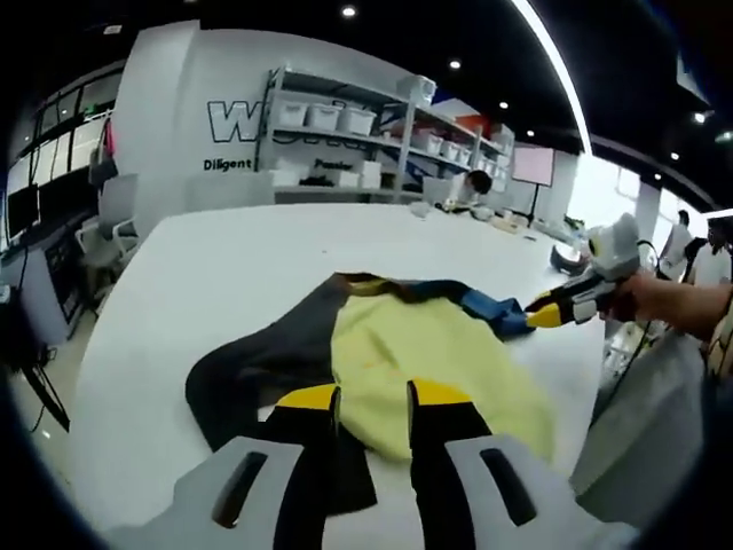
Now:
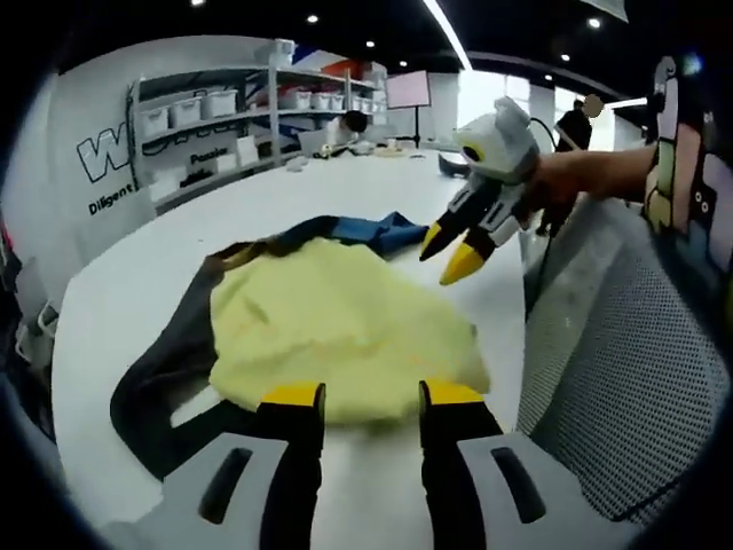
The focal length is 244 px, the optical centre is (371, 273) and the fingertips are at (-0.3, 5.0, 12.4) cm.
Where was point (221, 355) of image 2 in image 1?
[338, 380]
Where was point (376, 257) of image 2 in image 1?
[494, 337]
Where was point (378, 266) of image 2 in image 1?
[496, 347]
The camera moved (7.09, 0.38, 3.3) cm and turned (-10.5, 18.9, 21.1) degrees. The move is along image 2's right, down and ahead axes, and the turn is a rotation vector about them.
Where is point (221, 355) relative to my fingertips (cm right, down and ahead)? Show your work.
Match in image 1: (338, 380)
Lens distortion: too large to triangulate
Depth ~ 19.3 cm
Right of the camera ~ -14.5 cm
Down from the camera ~ 7.9 cm
From the fingertips = (right, down, depth) - fingertips = (-14.5, 7.9, 19.3) - (-0.3, 5.0, 12.4) = (-14.2, 2.9, 6.9) cm
Between the fingers? no
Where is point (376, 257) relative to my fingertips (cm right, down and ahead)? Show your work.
Match in image 1: (494, 337)
Lens distortion: too large to triangulate
Depth ~ 31.0 cm
Right of the camera = (x - centre x) * depth / focal length = (376 - 371) * 31.0 / 244 = 0.6 cm
Down from the camera = (y - centre y) * depth / focal length = (257 - 273) * 31.0 / 244 = -2.0 cm
From the fingertips = (right, down, depth) - fingertips = (0.6, -2.0, 31.0) - (-0.3, 5.0, 12.4) = (0.9, -7.0, 18.6) cm
Between the fingers? no
